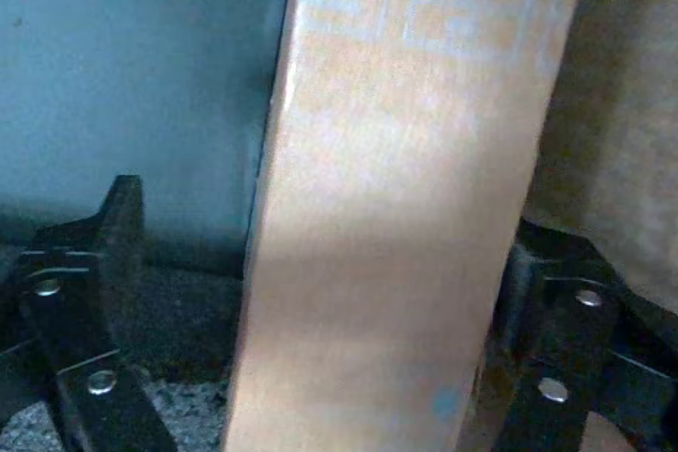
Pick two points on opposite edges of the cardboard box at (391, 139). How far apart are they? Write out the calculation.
Physical span ≈ 5.0 cm
Edges: (270, 120), (532, 161)
Span in the image = sqrt((532 - 270)^2 + (161 - 120)^2) = 265 px
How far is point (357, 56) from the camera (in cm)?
11.5
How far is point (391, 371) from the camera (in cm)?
12.8
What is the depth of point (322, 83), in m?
0.116
